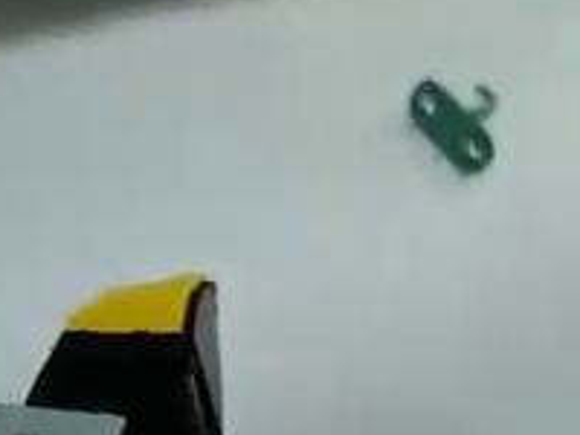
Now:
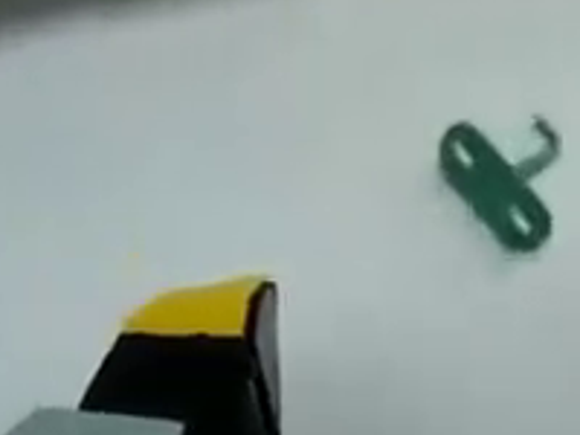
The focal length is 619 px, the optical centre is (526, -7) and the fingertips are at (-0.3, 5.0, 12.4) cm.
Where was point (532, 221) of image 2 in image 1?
[481, 150]
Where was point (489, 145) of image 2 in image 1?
[449, 96]
